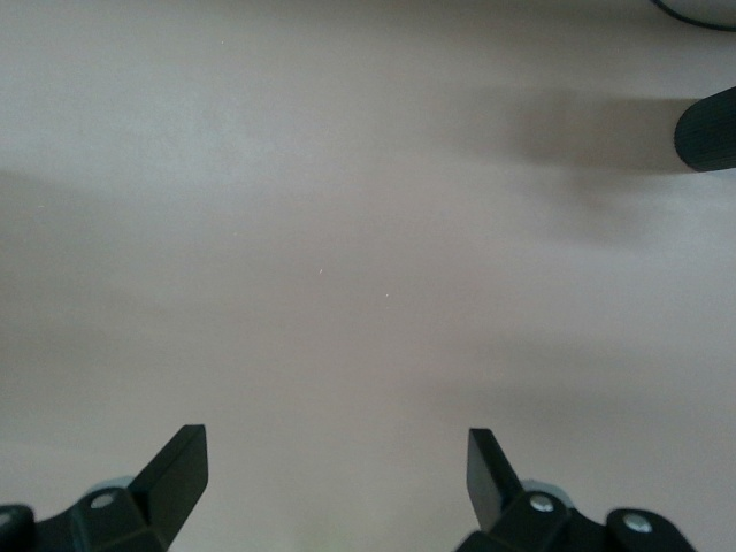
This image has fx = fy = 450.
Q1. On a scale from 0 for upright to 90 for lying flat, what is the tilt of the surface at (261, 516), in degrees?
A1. 90 deg

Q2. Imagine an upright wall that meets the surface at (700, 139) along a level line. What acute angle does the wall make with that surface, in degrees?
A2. 13 deg

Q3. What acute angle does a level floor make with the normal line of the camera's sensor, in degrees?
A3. 82 deg

